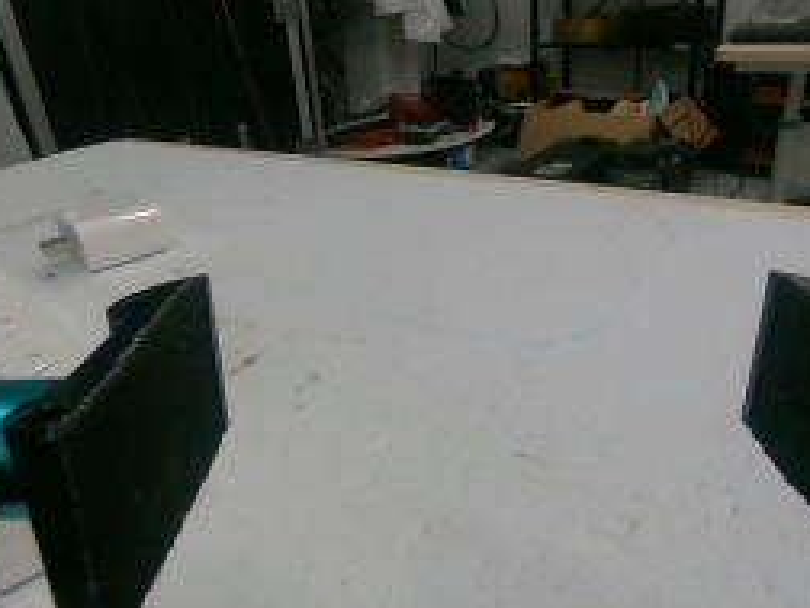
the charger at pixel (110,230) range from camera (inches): 15.3
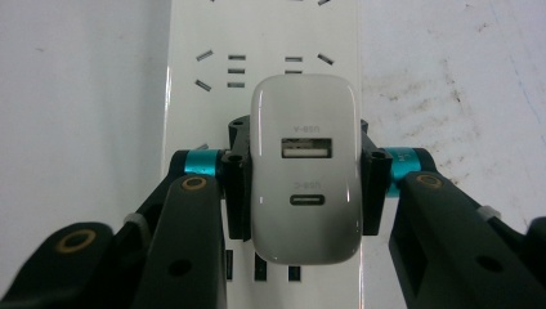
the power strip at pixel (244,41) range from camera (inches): 4.9
